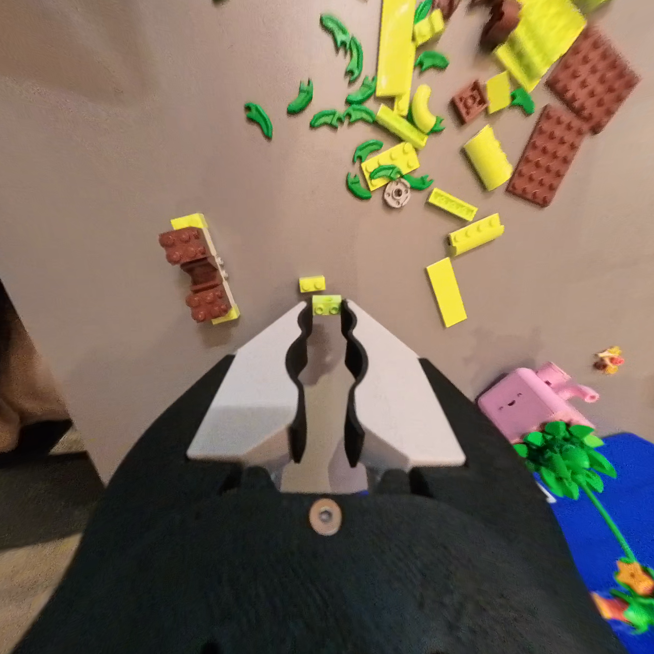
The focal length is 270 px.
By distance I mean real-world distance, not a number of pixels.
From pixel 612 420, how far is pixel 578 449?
15.1cm

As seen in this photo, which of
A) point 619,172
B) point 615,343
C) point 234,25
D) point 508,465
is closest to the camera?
point 508,465

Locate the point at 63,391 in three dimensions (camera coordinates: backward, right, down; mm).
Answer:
(-189, -181, 44)

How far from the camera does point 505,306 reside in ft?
0.67

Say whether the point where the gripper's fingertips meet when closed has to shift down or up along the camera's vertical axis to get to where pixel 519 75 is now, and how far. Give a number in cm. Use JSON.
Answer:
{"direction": "up", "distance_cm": 12.7}

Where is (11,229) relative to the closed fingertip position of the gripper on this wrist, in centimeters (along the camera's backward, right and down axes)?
(-0.3, -17.9, -4.1)

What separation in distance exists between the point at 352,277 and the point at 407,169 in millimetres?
72

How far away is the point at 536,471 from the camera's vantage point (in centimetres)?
18.0

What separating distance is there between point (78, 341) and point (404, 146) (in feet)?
0.78

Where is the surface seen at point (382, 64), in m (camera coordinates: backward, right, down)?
(-0.146, 0.029, -0.140)

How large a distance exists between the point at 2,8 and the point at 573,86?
11.57 inches

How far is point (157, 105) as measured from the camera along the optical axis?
0.476 ft

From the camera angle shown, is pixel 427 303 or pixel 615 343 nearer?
pixel 427 303

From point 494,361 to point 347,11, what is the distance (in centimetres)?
23.8

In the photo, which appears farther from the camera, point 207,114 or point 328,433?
point 328,433

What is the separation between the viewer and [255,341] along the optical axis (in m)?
0.10

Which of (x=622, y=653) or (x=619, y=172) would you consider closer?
(x=622, y=653)

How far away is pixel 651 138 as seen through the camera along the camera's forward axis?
0.17 metres

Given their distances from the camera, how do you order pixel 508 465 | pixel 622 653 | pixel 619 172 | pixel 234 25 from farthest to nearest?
pixel 619 172
pixel 234 25
pixel 508 465
pixel 622 653

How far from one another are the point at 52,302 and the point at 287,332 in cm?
16.9

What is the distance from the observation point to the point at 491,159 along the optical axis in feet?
0.53

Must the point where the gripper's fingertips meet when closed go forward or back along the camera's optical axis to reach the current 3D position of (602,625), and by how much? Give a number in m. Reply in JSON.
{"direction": "back", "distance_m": 0.111}

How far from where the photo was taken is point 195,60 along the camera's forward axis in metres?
0.14

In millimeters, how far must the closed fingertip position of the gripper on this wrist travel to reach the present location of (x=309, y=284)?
28

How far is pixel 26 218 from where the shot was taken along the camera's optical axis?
0.509 ft

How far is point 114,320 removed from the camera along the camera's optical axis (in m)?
0.18

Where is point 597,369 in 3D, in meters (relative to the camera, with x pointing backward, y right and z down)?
(-0.229, 0.225, 0.036)
